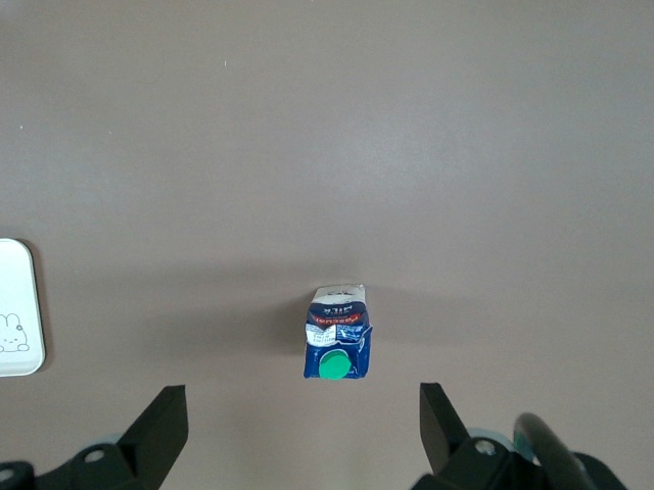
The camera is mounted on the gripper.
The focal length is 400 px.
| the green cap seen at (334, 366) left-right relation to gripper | Right. |
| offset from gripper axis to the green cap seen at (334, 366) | 2 centimetres right, then 10 centimetres down. |
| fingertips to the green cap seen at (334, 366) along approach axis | 24 centimetres. |
